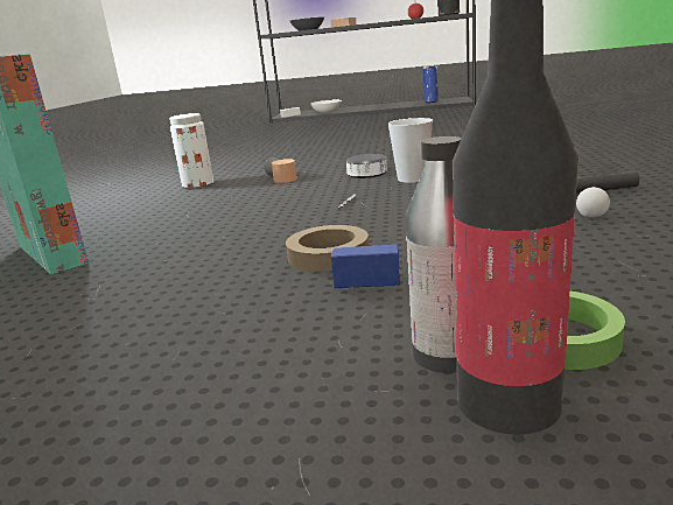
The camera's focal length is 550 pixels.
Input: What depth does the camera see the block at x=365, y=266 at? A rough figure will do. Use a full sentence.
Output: The depth of the block at x=365, y=266 is 0.62 m.
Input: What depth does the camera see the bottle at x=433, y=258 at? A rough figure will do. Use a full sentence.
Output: The depth of the bottle at x=433, y=258 is 0.42 m.
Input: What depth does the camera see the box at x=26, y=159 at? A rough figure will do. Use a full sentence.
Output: The depth of the box at x=26, y=159 is 0.72 m.
